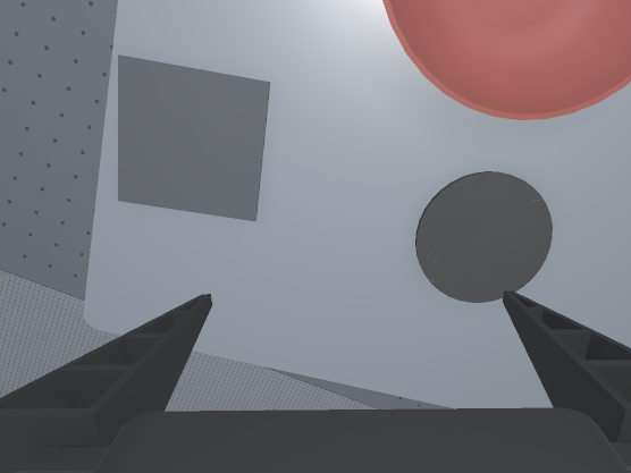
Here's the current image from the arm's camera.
The gap from the gripper tips to the coaster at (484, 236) is around 15.9 cm.
The gripper, to aim squarely at the tile, must move in the image up.
To face the surface at (146, 307) head-on, the hand should translate 14.3 cm to the left and 8.0 cm down.
The distance separating the surface at (326, 101) from the fingertips is 14.9 cm.
For the fingertips to be even with the tile, the arm must advance 13.0 cm.
The tile lies to the gripper's left.
Along where the gripper points, the separation between its tips and the surface at (146, 307) is 12.3 cm.
